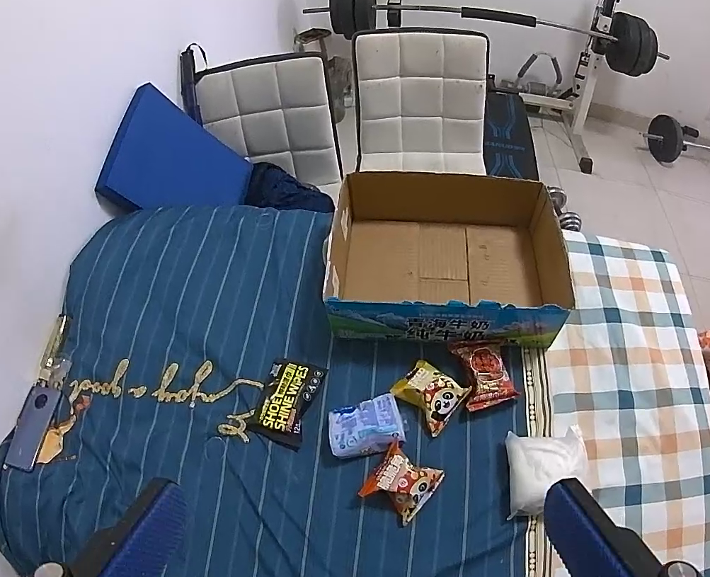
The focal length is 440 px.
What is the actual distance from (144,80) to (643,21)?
1923 mm

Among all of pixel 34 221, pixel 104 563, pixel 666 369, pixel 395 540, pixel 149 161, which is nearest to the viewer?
pixel 104 563

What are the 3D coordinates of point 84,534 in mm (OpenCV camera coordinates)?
(-338, 285, 393)

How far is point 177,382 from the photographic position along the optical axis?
0.545 metres

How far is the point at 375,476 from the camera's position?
0.434m

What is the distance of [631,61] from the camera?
4.708 ft

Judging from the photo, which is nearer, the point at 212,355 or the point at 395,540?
the point at 395,540

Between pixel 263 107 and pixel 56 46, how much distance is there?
0.608 m

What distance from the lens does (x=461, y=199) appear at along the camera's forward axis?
26.37 inches

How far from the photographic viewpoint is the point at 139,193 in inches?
33.32

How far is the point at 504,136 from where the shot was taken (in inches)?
67.84

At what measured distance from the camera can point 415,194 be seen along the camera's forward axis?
26.65 inches

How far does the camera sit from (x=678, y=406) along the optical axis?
474 millimetres

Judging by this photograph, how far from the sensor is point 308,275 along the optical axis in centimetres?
64.5

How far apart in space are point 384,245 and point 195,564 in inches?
20.33

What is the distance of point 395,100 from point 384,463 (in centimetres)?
108.4

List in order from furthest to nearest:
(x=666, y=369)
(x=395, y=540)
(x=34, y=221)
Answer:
1. (x=34, y=221)
2. (x=666, y=369)
3. (x=395, y=540)

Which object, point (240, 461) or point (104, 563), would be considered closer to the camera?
point (104, 563)

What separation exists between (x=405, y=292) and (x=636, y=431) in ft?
1.236

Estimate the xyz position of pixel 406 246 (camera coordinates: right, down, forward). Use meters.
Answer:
(0.078, -0.065, 0.662)

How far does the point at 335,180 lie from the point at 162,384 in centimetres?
87.8

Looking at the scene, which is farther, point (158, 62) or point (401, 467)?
point (158, 62)

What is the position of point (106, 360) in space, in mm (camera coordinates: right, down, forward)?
(-372, 96, 568)
